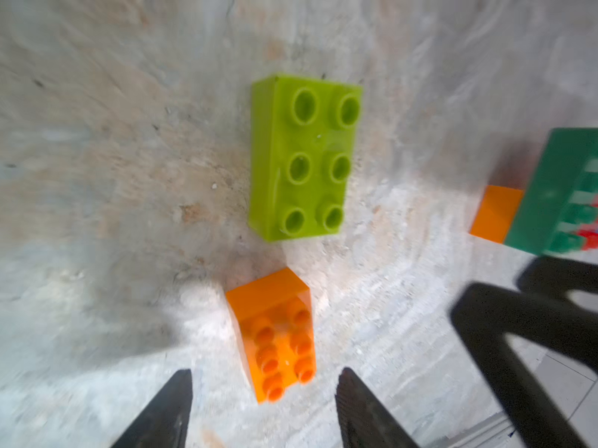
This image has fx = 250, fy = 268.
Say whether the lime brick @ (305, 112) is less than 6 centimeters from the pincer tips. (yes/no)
No

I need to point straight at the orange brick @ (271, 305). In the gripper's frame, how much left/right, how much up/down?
Right: 0.2 centimeters, then up: 2.4 centimeters

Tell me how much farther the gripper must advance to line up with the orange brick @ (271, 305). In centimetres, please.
1 centimeter

